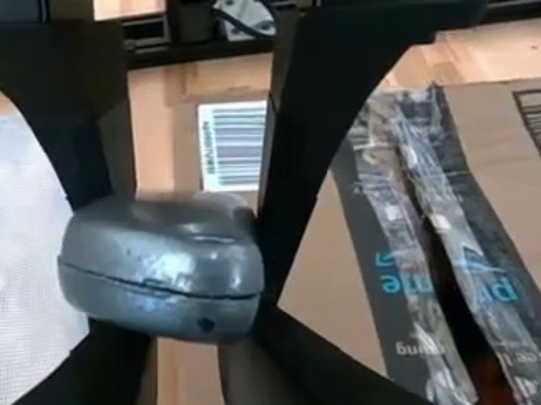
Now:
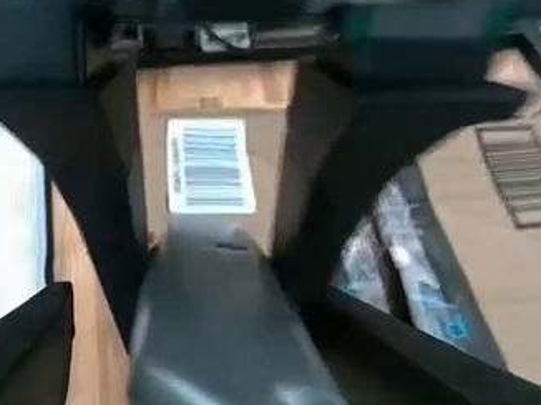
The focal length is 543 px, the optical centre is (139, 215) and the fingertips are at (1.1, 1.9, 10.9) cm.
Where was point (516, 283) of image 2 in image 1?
out of view
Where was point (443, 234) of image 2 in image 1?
[485, 200]
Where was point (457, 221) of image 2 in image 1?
[498, 186]
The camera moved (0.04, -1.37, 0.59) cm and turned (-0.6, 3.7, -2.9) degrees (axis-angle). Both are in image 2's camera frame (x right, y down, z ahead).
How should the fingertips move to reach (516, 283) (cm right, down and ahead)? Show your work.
Match in image 1: out of view, so can't triangulate
Depth ≈ 28.5 cm
Right of the camera ≈ 20.1 cm
Down from the camera ≈ 3.6 cm
Offset = (right, down, depth) − fingertips = (20.1, 3.6, 28.5) − (1.1, 1.9, 10.9) = (19.0, 1.7, 17.6) cm
Would the fingertips close on that exact spot? no
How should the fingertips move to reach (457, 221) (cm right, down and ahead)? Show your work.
Match in image 1: (498, 186)
Lens distortion: small
Corrected for the turn = (498, 186) rotated by (0.6, -3.7, 2.9) degrees = (451, 198)
Parallax in y = 198 − 221 = -23 px
Pixels from centre = 198 − 215 = -17 px
Depth = (focal length × move down − pixels from centre × move ahead) / parallax = (543 × (-1.37) − (-17) × 0.59) / (-23) = (-743.91 − (-10.03)) / (-23) = -733.88 / (-23) = 31.9 cm
Right of the camera = (x − centre x) × depth / focal length = (457 − 139) × 31.9 / 543 = 18.7 cm
Down from the camera = (y − centre y) × depth / focal length = (221 − 215) × 31.9 / 543 = 0.4 cm
Offset = (right, down, depth) − fingertips = (18.7, 0.4, 31.9) − (1.1, 1.9, 10.9) = (17.6, -1.5, 21.0) cm
Would the fingertips close on that exact spot? no
